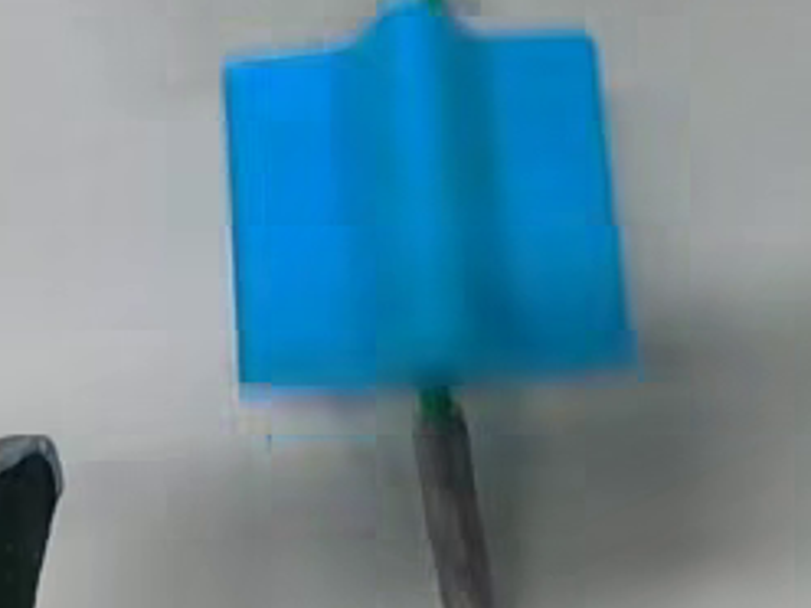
Not the length, the width: how wide is the blue block? Measure in m.
=> 0.03 m.
